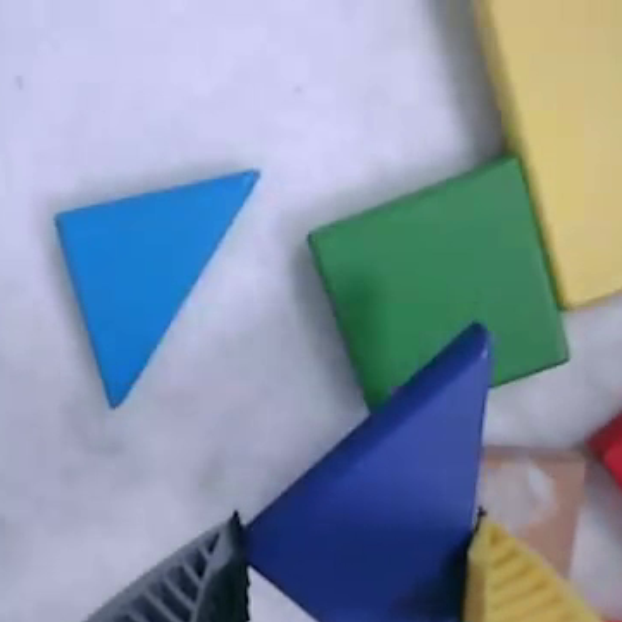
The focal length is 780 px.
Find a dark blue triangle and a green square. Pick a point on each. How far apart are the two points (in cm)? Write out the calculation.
Dark blue triangle: pixel (364, 541), depth: about 11.6 cm
Green square: pixel (440, 259), depth: about 12.6 cm
Gap in the image plane: about 4.6 cm
Depth gap = 12.6 - 11.6 = 1.0 cm
Total distance = sqrt(gap in the image plane^2 + depth gap^2) = sqrt(4.6^2 + 1.0^2) = 4.7 cm
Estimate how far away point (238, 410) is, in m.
0.144
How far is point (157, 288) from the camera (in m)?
0.128
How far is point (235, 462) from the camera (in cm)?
14.8
